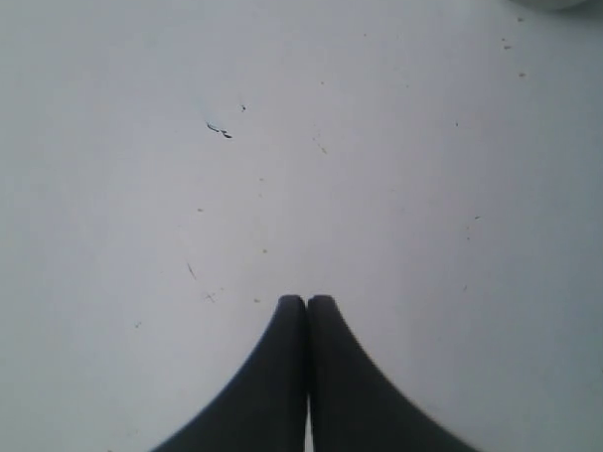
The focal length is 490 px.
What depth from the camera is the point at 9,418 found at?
0.24 metres

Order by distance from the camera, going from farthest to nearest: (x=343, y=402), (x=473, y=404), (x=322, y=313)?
(x=473, y=404)
(x=322, y=313)
(x=343, y=402)

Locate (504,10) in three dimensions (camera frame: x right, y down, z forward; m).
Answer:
(0.098, -0.104, 0.235)

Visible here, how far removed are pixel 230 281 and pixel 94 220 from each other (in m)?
0.07

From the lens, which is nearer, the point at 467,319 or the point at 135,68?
the point at 467,319

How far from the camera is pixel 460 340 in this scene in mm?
222

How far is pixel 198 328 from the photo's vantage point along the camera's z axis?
0.23 meters

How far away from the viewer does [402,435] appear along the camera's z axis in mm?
65

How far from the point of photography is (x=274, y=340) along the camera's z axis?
0.09 m

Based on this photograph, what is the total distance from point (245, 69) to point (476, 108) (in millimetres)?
114

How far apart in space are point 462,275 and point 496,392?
0.169 feet

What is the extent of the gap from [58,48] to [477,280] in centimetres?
23.8

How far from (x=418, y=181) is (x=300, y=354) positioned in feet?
0.52

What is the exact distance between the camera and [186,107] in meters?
0.24

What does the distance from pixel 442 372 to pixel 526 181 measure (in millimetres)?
94

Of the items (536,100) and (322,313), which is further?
(536,100)

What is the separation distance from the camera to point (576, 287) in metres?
0.22

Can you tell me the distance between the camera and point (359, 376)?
82 mm

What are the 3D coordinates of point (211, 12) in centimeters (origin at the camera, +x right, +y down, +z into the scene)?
(-4.6, -11.0, 24.7)

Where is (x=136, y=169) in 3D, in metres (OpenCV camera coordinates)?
(-0.082, -0.028, 0.242)

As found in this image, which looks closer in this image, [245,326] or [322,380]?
[322,380]

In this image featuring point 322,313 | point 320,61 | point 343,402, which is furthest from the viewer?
point 320,61

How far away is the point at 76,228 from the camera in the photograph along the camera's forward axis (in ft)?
0.79
